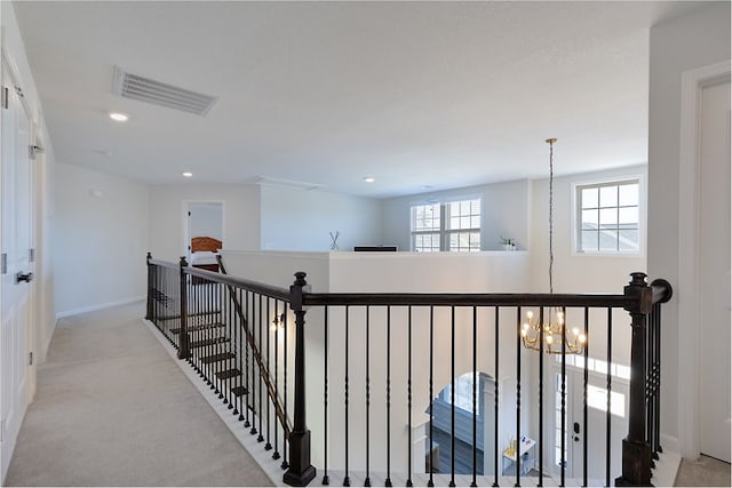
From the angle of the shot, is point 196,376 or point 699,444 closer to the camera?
point 699,444

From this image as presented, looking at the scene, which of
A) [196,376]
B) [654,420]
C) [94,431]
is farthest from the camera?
[196,376]

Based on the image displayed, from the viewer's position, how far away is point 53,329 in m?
4.20

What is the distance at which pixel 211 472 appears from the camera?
1.66 m

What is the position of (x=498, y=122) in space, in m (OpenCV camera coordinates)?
(1.25, -1.14, 3.31)

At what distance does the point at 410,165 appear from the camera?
16.6ft

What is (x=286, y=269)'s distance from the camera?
4.47 metres

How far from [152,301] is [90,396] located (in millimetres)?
2393

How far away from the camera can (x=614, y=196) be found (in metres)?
5.40

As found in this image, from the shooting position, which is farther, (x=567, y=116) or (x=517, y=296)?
(x=567, y=116)

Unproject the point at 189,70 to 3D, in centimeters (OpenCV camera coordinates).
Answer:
(-115, -113, 228)

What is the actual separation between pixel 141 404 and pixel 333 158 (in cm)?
339

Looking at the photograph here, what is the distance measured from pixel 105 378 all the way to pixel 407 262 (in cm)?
316

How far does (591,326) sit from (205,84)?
6.01 metres

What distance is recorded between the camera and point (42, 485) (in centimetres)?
155

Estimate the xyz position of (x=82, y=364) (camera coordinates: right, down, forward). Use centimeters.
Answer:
(-250, 106, 309)

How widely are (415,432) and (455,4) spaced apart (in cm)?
442

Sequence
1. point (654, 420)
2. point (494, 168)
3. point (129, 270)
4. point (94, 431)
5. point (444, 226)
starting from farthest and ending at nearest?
1. point (444, 226)
2. point (129, 270)
3. point (494, 168)
4. point (94, 431)
5. point (654, 420)

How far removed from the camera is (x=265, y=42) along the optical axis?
197 centimetres

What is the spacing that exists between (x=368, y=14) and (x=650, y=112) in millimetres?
1531

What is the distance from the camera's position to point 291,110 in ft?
9.84

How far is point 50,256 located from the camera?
4418 mm

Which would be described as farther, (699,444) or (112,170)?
(112,170)
